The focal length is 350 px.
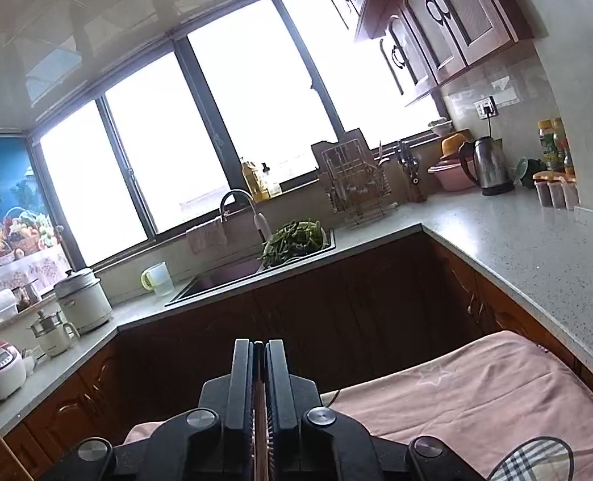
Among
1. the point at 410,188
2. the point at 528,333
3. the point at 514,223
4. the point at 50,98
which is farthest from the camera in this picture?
the point at 50,98

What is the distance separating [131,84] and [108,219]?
95.1 cm

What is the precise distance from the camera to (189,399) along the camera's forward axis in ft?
4.970

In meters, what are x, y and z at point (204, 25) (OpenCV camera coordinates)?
(-0.528, -1.357, 1.839)

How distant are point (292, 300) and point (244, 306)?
0.196m

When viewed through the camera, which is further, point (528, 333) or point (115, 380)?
point (115, 380)

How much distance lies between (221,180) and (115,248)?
3.008 ft

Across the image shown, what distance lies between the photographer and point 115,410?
1247 mm

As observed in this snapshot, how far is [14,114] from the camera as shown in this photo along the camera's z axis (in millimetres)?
1676

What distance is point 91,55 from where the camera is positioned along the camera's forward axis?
163.4cm

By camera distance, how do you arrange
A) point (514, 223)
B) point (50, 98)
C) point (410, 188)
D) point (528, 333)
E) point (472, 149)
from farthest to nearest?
point (50, 98), point (410, 188), point (472, 149), point (514, 223), point (528, 333)

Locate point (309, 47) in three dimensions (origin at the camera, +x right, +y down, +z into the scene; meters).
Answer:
(0.106, -1.164, 1.883)

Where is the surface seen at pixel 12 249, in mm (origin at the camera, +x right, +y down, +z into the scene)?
(-1737, 30, 1639)

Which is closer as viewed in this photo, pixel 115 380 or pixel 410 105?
pixel 115 380

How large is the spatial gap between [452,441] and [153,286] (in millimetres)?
1690

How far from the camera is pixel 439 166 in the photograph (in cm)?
154.5

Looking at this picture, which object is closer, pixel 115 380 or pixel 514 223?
pixel 514 223

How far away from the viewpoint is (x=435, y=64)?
112.4 centimetres

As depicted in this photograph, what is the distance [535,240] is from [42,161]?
113.00 inches

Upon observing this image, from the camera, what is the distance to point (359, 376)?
1439mm

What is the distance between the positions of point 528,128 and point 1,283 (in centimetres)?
271.0

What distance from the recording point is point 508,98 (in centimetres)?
115.6

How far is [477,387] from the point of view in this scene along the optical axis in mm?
451
